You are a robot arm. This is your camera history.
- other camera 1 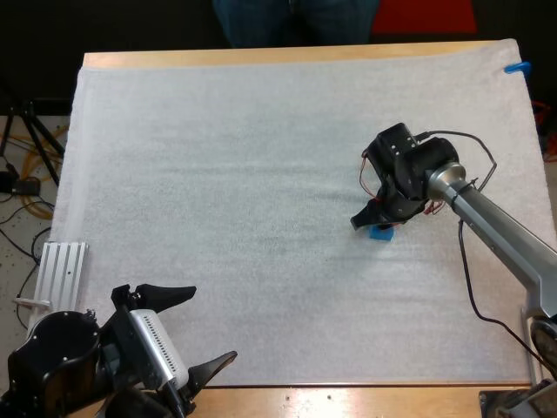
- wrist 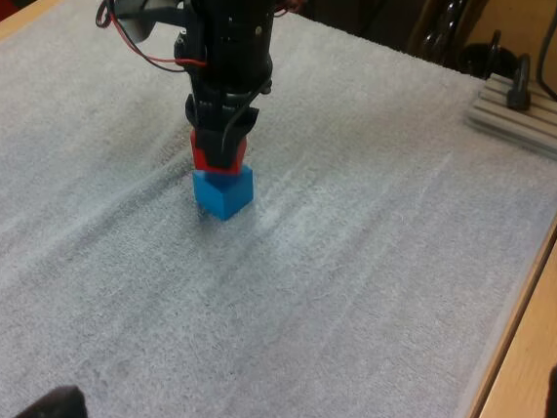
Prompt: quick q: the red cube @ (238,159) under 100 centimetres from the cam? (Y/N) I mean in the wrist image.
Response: Y

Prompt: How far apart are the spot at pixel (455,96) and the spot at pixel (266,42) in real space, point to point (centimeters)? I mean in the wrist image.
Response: 33.4 centimetres

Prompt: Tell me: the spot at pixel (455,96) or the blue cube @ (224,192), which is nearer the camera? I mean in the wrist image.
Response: The blue cube @ (224,192)

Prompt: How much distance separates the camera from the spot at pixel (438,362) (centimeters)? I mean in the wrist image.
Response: 44.8 centimetres

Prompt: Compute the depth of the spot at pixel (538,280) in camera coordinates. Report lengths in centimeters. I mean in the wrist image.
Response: 49.7 centimetres

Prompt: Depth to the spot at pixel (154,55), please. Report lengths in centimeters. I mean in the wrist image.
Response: 71.1 centimetres

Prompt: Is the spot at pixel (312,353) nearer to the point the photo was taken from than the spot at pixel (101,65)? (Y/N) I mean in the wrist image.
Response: Y

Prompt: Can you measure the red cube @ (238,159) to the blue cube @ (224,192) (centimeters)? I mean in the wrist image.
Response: 3.7 centimetres

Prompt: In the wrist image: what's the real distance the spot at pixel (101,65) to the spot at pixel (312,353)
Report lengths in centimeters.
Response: 43.5 centimetres

